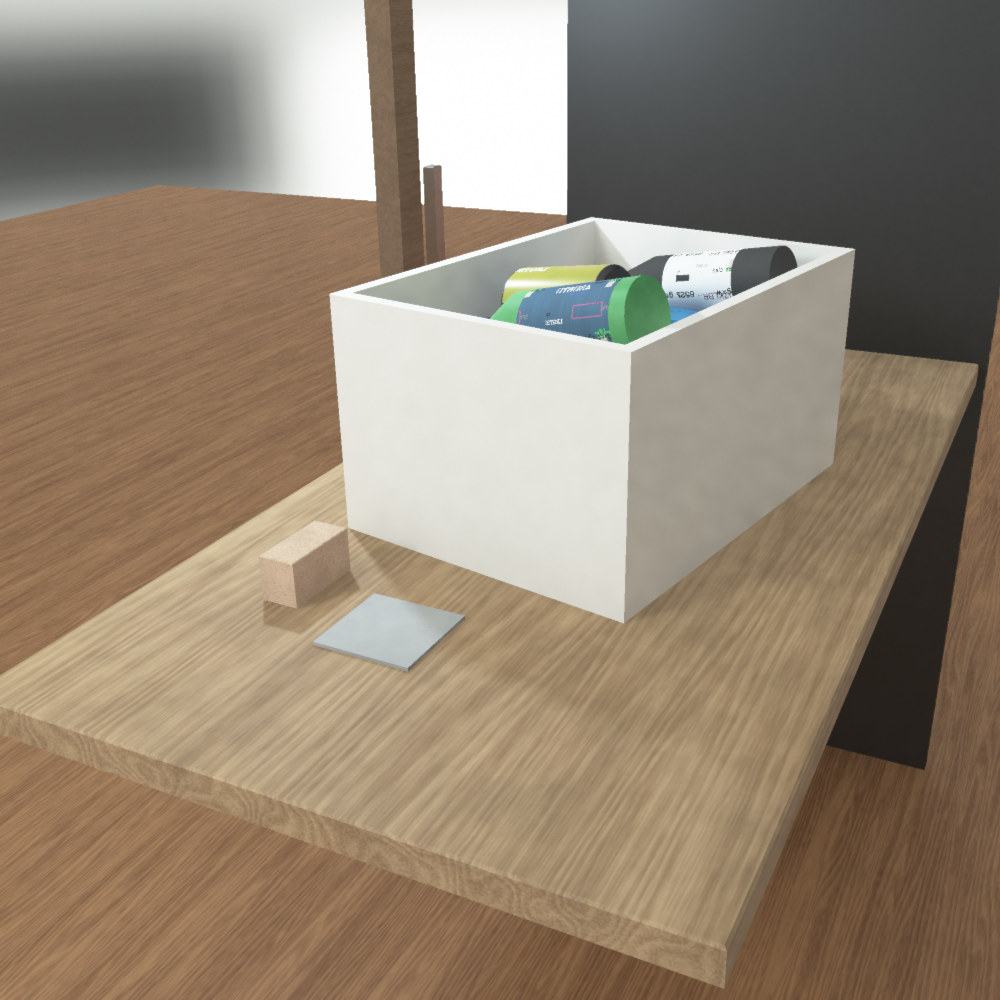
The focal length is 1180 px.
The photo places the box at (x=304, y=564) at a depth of 37.4 inches.
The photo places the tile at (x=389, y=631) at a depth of 35.9 inches.
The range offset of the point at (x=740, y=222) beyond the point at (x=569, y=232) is 12.9 inches.
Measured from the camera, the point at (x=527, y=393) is 35.5 inches away.
